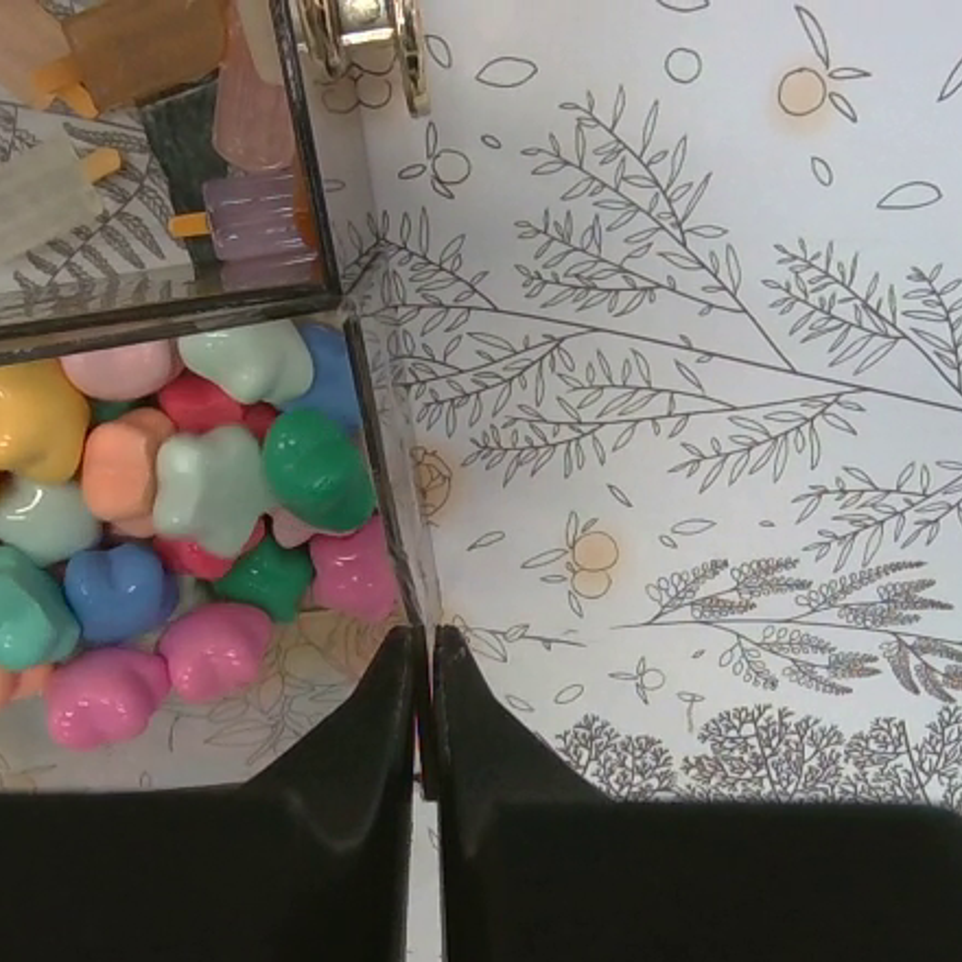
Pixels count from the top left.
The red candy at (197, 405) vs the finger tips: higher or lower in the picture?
higher
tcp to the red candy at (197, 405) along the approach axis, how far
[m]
0.032 m
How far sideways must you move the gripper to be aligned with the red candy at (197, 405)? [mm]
left 40 mm
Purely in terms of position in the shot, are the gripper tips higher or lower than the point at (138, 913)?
higher
